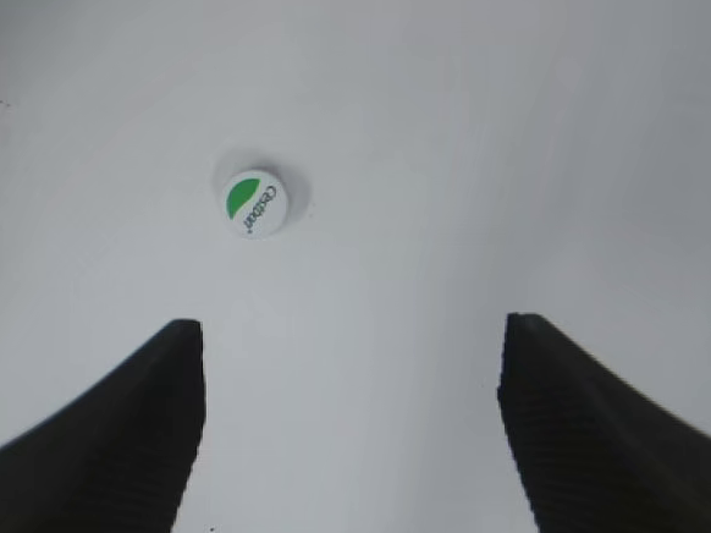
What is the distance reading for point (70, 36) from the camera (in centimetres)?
25.9

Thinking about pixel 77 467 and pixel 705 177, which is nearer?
pixel 77 467

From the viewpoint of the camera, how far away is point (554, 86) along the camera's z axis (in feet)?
0.880

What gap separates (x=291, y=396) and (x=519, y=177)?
14.9 cm

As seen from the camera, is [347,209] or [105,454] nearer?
[105,454]

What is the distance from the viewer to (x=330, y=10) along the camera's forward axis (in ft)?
0.852

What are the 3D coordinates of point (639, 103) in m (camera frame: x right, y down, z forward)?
(0.129, -0.074, 0.270)

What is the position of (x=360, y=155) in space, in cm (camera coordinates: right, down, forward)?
(0.3, -5.0, 27.1)

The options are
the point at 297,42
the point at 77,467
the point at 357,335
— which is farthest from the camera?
the point at 357,335

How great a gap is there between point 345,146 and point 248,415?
13.5 centimetres

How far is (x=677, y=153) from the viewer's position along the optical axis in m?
0.275

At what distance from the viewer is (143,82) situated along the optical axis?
26.3cm

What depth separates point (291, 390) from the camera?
289 millimetres

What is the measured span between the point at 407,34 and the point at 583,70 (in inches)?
3.19

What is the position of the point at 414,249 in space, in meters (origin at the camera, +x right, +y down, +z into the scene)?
(0.028, -0.008, 0.279)

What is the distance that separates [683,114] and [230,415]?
253 mm

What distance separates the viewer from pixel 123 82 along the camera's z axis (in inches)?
10.35

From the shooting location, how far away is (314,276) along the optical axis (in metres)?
0.280

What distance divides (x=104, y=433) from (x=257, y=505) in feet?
0.780

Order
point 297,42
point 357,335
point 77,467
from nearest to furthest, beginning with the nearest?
point 77,467
point 297,42
point 357,335

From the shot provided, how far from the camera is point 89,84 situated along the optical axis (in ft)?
0.862

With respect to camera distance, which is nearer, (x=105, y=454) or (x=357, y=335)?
(x=105, y=454)

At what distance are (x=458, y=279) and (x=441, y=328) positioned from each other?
0.025 metres
